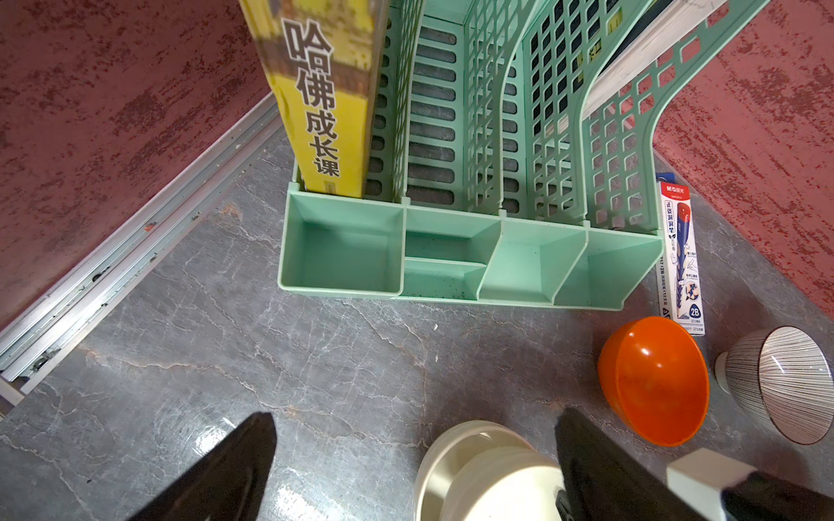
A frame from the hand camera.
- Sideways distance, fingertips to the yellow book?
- left by 1.2 inches
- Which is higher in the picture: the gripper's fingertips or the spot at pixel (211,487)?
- the gripper's fingertips
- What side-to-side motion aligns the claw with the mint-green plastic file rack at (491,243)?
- right by 2.6 inches
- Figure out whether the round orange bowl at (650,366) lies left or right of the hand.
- right
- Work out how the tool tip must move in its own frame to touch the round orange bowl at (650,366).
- right by 10.6 inches, then down by 6.6 inches, then forward by 7.3 inches
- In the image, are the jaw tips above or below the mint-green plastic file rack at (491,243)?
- below
